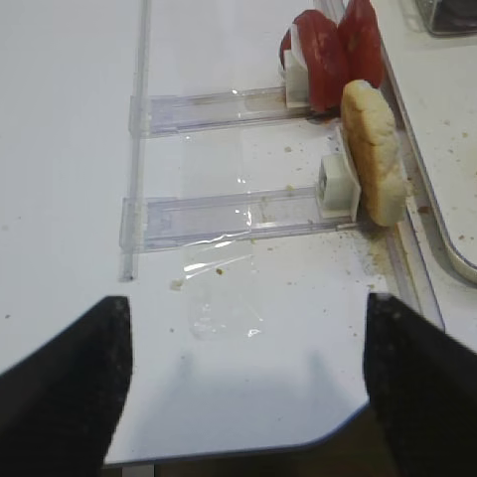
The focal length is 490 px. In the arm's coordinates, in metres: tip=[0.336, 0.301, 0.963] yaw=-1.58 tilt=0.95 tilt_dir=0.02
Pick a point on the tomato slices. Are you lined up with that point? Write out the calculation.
Tomato slices: pixel (328, 45)
Going straight down, the gripper lands at: (257, 434)
Error right in the picture ≈ 0.054 m
Error up in the picture ≈ 0.236 m
Picture right, in the arm's axes = (cos(yaw), sin(yaw)) = (cos(-1.58), sin(-1.58)) = (-0.009, -1.000)
Picture up, in the arm's axes = (-sin(yaw), cos(yaw)) = (1.000, -0.009)
Move = error right · picture right + error up · picture up = 0.054 · (-0.009, -1.000) + 0.236 · (1.000, -0.009) = (0.236, -0.056) m
Target = tip + move = (0.336, 0.301) + (0.236, -0.056) = (0.572, 0.245) m
Length of the move = √(0.236² + (-0.056)²) = 0.243 m
Lined up (within 0.02 m)? 0.243 ≥ 0.02, so no
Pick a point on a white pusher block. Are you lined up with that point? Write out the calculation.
White pusher block: pixel (333, 185)
Going straight down, the gripper lands at: (257, 434)
Error right in the picture ≈ 0.049 m
Error up in the picture ≈ 0.130 m
Picture right, in the arm's axes = (cos(yaw), sin(yaw)) = (cos(-1.58), sin(-1.58)) = (-0.009, -1.000)
Picture up, in the arm's axes = (-sin(yaw), cos(yaw)) = (1.000, -0.009)
Move = error right · picture right + error up · picture up = 0.049 · (-0.009, -1.000) + 0.130 · (1.000, -0.009) = (0.130, -0.050) m
Target = tip + move = (0.336, 0.301) + (0.130, -0.050) = (0.466, 0.251) m
Length of the move = √(0.130² + (-0.050)²) = 0.139 m
Lined up (within 0.02 m)? 0.139 ≥ 0.02, so no
